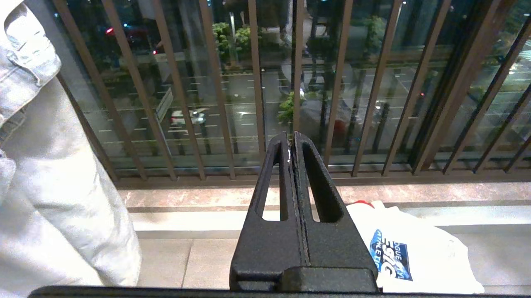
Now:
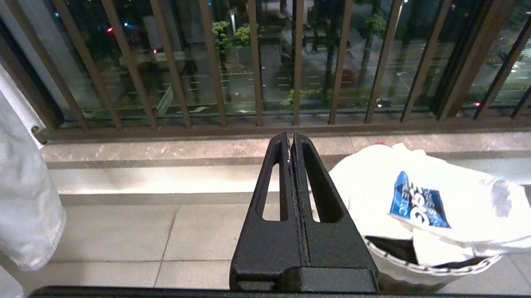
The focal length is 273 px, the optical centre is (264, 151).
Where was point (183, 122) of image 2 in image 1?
[197, 172]
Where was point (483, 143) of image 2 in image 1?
[450, 194]
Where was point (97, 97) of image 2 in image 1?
[126, 155]
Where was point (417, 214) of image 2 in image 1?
[386, 268]
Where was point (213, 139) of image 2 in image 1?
[223, 187]
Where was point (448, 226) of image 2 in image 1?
[410, 278]
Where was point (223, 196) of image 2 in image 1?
[231, 232]
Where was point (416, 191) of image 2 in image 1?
[388, 246]
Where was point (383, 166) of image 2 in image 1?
[362, 224]
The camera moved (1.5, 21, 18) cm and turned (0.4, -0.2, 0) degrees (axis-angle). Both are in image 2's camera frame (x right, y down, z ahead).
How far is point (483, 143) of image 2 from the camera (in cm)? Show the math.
Same point in image 1: (450, 194)
Lens distortion: small
Without the rotation = (450, 194) rotated by (-0.4, 0.2, 0) degrees = (452, 196)
Shift in y = 196 - 143 = 53 px
Pixels from centre = 196 - 151 = 45 px
Depth = (focal length * move down - pixels from centre * move ahead) / shift = (273 * 21 - 45 * 18) / 53 = (5733 - 810) / 53 = 4923 / 53 = 92.9 cm
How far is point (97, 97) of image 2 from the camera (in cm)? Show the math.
Same point in image 1: (126, 155)
Lens distortion: small
Without the rotation = (126, 155) rotated by (-0.4, 0.2, 0) degrees = (127, 157)
Shift in y = 157 - 97 = 60 px
Pixels from centre = 157 - 151 = 6 px
Depth = (focal length * move down - pixels from centre * move ahead) / shift = (273 * 21 - 6 * 18) / 60 = (5733 - 108) / 60 = 5625 / 60 = 93.8 cm
